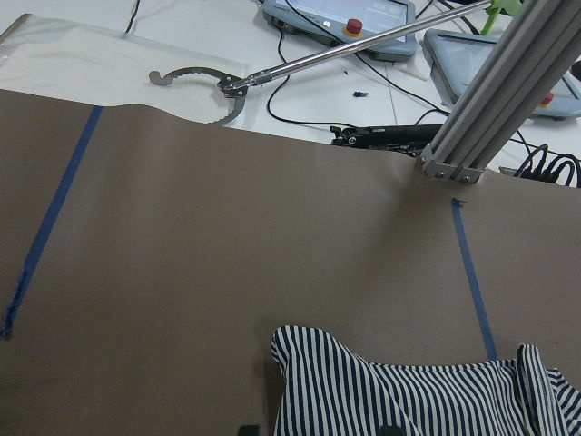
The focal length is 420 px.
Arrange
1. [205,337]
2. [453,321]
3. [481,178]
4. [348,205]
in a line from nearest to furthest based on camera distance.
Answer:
[205,337], [453,321], [348,205], [481,178]

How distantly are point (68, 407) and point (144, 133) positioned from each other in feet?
0.879

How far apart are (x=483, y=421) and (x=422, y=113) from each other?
54.8cm

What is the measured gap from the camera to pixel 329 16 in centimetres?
80.8

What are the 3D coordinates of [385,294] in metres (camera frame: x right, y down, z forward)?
(0.087, 0.069, 0.391)

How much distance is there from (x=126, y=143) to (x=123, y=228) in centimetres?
10.3

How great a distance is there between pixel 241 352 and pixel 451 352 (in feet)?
0.606

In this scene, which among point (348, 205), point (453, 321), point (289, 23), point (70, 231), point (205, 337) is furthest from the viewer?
point (289, 23)

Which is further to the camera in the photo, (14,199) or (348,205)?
(348,205)

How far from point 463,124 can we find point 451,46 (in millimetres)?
521

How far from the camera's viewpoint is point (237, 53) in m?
0.741

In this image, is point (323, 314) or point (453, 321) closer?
point (323, 314)

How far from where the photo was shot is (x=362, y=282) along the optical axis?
15.49 inches

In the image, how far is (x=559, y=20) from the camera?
34.2 centimetres

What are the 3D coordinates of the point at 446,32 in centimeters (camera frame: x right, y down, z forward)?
(32.4, -39.3, 88.1)

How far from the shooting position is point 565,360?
393 mm

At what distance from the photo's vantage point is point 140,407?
295 millimetres

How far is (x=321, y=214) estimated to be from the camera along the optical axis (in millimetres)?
430

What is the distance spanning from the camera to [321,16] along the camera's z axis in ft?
2.632

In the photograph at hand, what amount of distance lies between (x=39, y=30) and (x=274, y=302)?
613 millimetres

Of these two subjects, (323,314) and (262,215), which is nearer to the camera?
(323,314)

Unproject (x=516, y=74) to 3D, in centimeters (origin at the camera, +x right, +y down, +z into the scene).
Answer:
(20.5, -13.2, 38.2)

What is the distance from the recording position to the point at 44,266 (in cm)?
33.8
